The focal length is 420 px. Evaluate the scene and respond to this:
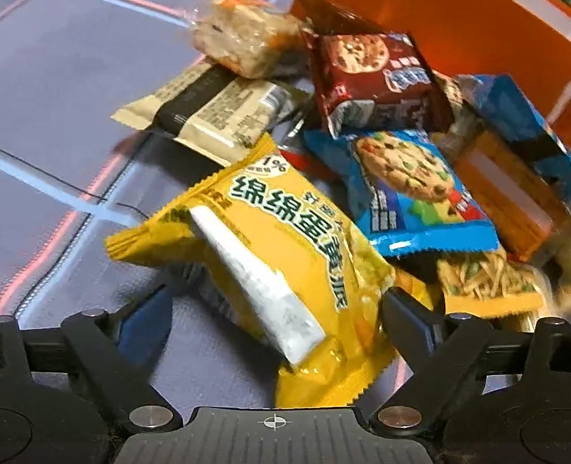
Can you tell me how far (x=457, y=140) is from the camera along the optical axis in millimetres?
225

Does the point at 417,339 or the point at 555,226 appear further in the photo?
the point at 555,226

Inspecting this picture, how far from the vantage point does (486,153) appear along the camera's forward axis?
0.704 ft

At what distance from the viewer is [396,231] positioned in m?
0.17

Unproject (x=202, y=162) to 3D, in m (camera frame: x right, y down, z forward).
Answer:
(-0.042, -0.035, 0.208)

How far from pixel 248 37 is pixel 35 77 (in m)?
0.13

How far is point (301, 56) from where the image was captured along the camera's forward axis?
23.1 cm

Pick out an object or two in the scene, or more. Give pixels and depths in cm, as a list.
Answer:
- yellow egg-pie pack [271,248]: 13.6 cm
- open orange box [440,9]: 26.1 cm

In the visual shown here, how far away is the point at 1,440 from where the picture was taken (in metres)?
0.05

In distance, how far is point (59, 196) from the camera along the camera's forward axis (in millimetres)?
174

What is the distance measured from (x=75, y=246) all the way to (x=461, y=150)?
205 millimetres

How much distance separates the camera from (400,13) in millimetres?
274

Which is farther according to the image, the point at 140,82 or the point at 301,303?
the point at 140,82

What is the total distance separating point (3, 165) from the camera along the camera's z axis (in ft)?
0.56

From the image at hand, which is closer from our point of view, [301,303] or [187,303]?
[301,303]

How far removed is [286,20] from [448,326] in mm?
184

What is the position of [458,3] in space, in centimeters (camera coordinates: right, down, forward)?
(12.5, -16.1, 25.2)

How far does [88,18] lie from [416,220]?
0.25 metres
